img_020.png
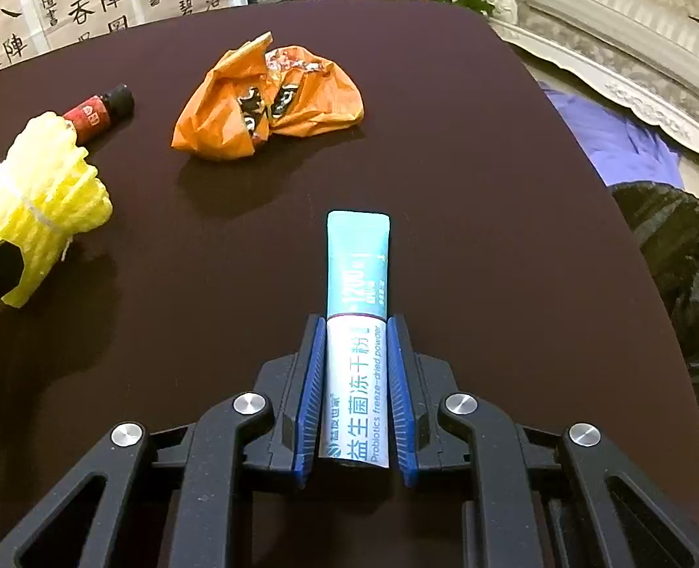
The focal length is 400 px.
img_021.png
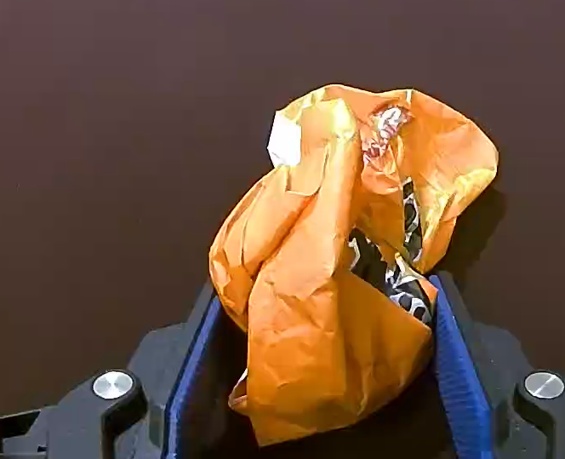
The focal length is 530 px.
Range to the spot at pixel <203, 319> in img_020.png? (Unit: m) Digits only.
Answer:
0.134
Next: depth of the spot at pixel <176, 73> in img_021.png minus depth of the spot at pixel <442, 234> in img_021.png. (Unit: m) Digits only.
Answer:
0.065
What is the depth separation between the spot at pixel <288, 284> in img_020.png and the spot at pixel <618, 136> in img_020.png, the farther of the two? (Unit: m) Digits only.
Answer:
0.997
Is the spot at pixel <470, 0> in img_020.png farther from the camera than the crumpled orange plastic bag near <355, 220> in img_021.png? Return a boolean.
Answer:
true
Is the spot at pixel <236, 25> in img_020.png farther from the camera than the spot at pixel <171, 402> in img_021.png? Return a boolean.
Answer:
true
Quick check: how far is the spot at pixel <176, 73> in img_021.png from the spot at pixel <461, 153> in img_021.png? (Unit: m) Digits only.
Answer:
0.110
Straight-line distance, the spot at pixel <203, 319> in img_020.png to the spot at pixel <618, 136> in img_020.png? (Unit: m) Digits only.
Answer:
1.521
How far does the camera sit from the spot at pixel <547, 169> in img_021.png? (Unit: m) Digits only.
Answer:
0.143
